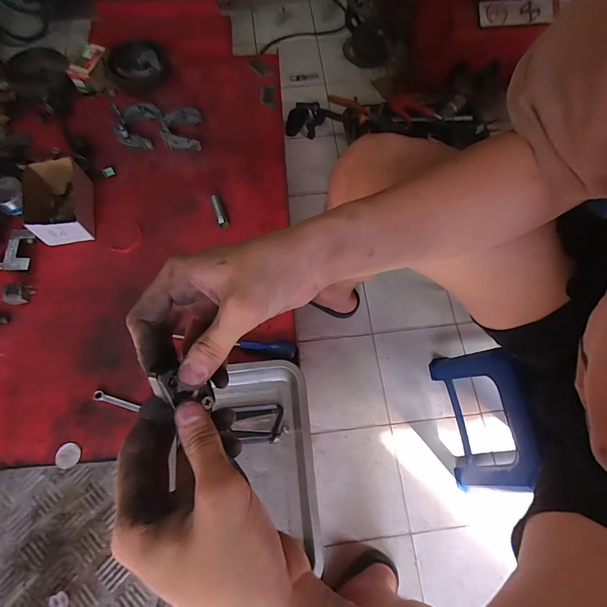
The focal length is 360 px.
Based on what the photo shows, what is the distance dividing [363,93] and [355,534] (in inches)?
48.83

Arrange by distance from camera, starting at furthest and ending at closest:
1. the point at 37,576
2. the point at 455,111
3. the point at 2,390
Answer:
1. the point at 455,111
2. the point at 2,390
3. the point at 37,576

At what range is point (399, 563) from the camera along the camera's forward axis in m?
0.67

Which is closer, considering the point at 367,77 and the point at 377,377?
the point at 377,377

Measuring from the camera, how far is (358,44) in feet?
3.87

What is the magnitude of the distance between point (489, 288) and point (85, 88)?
91.3 centimetres

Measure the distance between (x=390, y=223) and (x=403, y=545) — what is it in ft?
2.25

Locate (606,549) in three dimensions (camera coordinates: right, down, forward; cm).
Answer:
(25.8, 20.9, 30.4)

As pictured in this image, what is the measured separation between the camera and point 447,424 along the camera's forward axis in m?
0.76

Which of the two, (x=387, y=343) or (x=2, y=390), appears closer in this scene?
(x=2, y=390)

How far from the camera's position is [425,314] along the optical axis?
2.771 feet

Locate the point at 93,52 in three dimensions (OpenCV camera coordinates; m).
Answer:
(-0.457, -0.548, 0.779)

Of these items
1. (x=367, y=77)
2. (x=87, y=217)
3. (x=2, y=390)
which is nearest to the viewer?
(x=2, y=390)

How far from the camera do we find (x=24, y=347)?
62.0 cm

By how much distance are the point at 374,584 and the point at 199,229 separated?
676 mm

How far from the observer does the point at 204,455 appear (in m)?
0.18

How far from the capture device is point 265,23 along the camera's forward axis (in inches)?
45.15

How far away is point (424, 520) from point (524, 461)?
261 mm

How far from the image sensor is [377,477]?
0.72 meters

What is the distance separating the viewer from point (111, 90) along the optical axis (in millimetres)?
787

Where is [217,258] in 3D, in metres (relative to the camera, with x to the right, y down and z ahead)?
(-0.052, -0.028, 0.219)

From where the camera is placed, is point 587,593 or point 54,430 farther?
point 54,430

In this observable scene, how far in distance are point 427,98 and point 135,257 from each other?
94.8 centimetres
